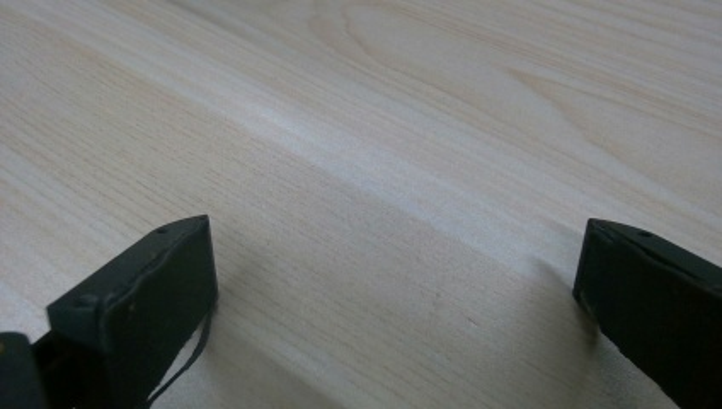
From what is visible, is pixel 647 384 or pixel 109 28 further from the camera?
pixel 109 28

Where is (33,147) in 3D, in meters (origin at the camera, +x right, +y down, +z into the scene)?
(-0.106, -0.018, 0.119)

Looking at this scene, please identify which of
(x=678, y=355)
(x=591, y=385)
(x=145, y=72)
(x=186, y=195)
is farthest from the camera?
(x=145, y=72)

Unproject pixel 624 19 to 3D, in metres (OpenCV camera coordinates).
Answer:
(0.106, -0.074, 0.148)

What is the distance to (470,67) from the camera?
0.14 m

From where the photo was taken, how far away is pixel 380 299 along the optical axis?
97 millimetres

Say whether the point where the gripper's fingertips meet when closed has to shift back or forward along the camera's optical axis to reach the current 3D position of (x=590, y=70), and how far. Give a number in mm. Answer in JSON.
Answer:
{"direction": "forward", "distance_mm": 23}

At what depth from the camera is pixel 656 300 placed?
0.211 feet

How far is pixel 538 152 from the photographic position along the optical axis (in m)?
0.12

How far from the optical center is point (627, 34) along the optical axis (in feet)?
0.47

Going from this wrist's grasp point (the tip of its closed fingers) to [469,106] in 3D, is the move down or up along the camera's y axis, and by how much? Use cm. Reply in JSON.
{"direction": "up", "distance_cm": 4.0}

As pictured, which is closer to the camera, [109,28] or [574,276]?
[574,276]

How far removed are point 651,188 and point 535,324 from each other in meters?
0.06

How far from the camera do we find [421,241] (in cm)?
10.5

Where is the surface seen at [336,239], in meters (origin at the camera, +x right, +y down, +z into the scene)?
(-0.007, 0.010, 0.105)

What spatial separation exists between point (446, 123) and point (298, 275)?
69mm

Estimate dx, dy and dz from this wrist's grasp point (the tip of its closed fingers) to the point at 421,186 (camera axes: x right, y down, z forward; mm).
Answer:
(10, -12, 0)

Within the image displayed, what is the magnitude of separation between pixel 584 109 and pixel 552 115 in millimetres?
12

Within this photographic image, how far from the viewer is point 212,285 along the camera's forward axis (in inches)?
3.54

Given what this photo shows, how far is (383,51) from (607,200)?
0.297 feet

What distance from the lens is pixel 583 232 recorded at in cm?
10.6

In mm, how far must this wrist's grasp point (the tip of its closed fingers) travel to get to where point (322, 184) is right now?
24

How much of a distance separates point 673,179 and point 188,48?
17.2cm

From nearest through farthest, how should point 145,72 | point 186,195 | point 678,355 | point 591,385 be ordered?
1. point 678,355
2. point 591,385
3. point 186,195
4. point 145,72

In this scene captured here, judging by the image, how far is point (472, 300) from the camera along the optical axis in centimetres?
9.7

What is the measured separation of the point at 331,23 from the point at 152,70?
0.07 m
